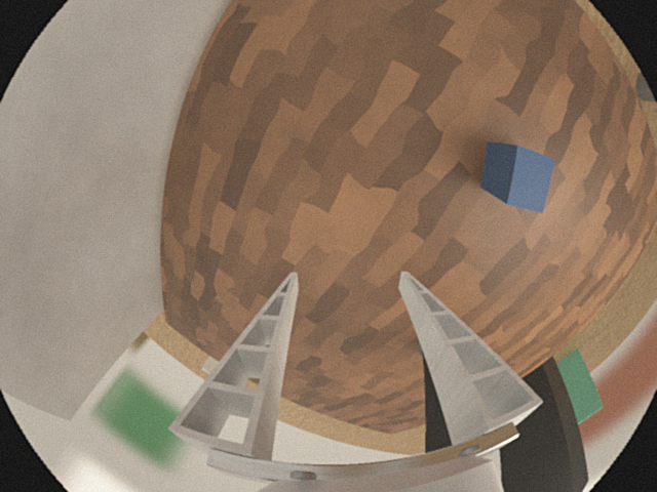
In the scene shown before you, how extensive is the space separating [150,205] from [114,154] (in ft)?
0.582

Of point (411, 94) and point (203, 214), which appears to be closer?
point (411, 94)

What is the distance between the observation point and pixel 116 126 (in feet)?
0.633

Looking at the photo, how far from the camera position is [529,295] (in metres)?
0.281

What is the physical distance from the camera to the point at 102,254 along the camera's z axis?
282 mm

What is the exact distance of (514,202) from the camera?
0.552 feet

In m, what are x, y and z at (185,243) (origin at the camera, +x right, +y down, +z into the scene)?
(-0.299, -0.005, 0.399)

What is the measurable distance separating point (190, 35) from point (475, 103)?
0.438 m

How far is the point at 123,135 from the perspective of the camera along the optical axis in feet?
0.714

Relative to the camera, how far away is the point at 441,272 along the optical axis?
303mm

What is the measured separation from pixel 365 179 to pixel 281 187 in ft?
0.381

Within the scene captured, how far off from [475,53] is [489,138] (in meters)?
0.114

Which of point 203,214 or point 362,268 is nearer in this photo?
point 362,268

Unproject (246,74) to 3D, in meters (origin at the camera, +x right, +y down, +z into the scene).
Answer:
(-0.113, -0.237, 0.228)

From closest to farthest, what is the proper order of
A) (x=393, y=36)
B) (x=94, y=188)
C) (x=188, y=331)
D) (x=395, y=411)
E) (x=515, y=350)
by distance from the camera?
(x=393, y=36)
(x=94, y=188)
(x=515, y=350)
(x=395, y=411)
(x=188, y=331)

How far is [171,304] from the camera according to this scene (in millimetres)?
541

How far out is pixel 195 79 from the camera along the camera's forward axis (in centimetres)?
23.9
